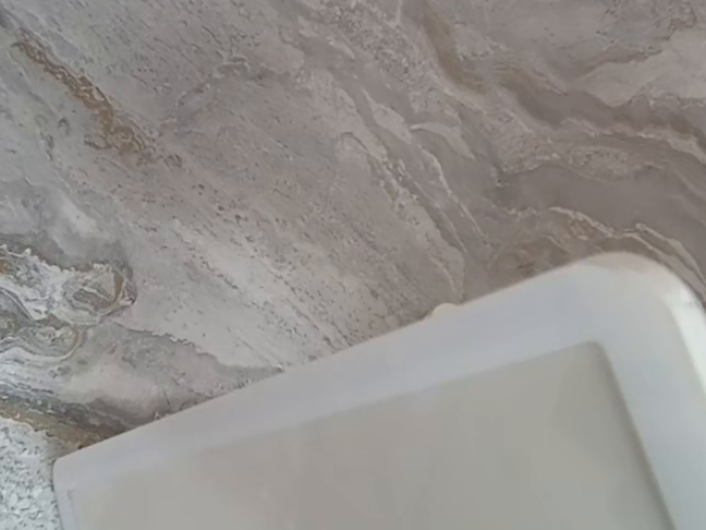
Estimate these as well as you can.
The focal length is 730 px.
depth from camera for the surface at column 472, row 416
(A) 12 cm
(B) 4 cm
(C) 7 cm
(D) 20 cm
A
So how far away from us is the surface at column 544, row 374 in this picture?
(A) 88 cm
(B) 23 cm
(C) 11 cm
(D) 45 cm
C
Which of the surface at column 681, row 306 and the surface at column 332, row 129 is the camera farther from?
(A) the surface at column 332, row 129
(B) the surface at column 681, row 306
A
Depth ordering question: the surface at column 547, row 70 in front of the surface at column 26, row 252 relative to the camera?
(A) No
(B) Yes
A
Can you measure the surface at column 332, row 129 to the surface at column 544, row 374?
(A) 14 cm
(B) 24 cm
(C) 42 cm
(D) 8 cm
B
dist the surface at column 472, row 416 to the surface at column 26, row 252?
(A) 30 cm
(B) 14 cm
(C) 21 cm
C
Let me know the depth of the surface at column 28, row 68.
(A) 13 cm
(B) 28 cm
B
